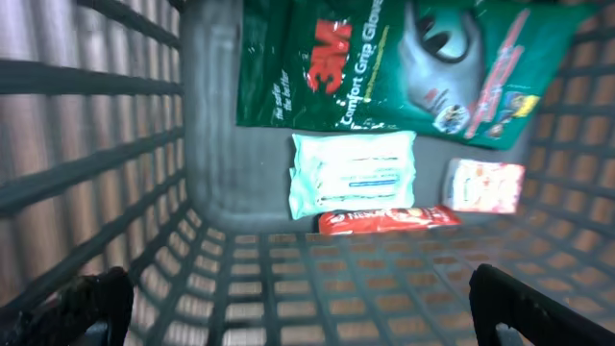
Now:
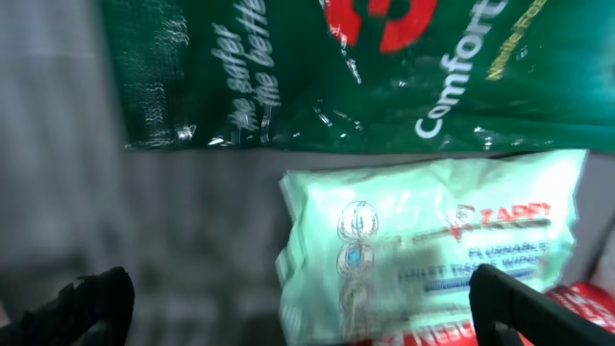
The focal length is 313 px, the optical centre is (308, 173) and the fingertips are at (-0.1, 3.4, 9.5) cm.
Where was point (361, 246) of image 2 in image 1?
[322, 164]
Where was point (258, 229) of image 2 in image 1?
[280, 162]
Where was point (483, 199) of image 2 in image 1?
[371, 148]
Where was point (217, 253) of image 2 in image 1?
[263, 172]
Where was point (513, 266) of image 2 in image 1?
[385, 177]
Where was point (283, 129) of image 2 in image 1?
[292, 119]
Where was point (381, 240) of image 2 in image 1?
[331, 162]
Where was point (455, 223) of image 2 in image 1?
[359, 157]
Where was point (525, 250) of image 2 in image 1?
[389, 170]
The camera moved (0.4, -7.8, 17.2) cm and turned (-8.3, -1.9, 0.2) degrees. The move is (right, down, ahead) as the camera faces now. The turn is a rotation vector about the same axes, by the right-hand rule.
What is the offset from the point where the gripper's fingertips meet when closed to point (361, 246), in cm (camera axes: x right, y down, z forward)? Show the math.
Match in image 1: (322, 164)
Lens distortion: small
Corrected for the turn = (322, 164) rotated by (8.3, 1.9, -0.2) degrees = (333, 118)
Parallax in y = 118 - 246 = -128 px
Pixels from centre = 118 - 173 = -55 px
Depth = (focal length · move down - pixels from centre · move ahead) / parallax = (313 · (-7.8) - (-55) · 17.2) / (-128) = (-2441.4 - (-946)) / (-128) = -1495.4 / (-128) = 11.7 cm
Right of the camera = (x - centre x) · depth / focal length = (361 - 308) · 11.7 / 313 = 2.0 cm
Down from the camera = (y - centre y) · depth / focal length = (246 - 173) · 11.7 / 313 = 2.7 cm
From the fingertips = (right, down, depth) - fingertips = (2.0, 2.7, 11.7) - (-0.1, 3.4, 9.5) = (2.1, -0.7, 2.2) cm
Is that point where the fingertips would close? no
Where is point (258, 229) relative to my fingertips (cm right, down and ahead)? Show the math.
Match in image 1: (280, 162)
Lens distortion: small
Corrected for the turn = (280, 162) rotated by (8.3, 1.9, -0.2) degrees = (290, 116)
Parallax in y = 116 - 229 = -113 px
Pixels from centre = 116 - 173 = -57 px
Depth = (focal length · move down - pixels from centre · move ahead) / parallax = (313 · (-7.8) - (-57) · 17.2) / (-113) = (-2441.4 - (-980.4)) / (-113) = -1461 / (-113) = 12.9 cm
Right of the camera = (x - centre x) · depth / focal length = (258 - 308) · 12.9 / 313 = -2.1 cm
Down from the camera = (y - centre y) · depth / focal length = (229 - 173) · 12.9 / 313 = 2.3 cm
From the fingertips = (right, down, depth) - fingertips = (-2.1, 2.3, 12.9) - (-0.1, 3.4, 9.5) = (-2.0, -1.1, 3.4) cm
Is that point where the fingertips would close? no
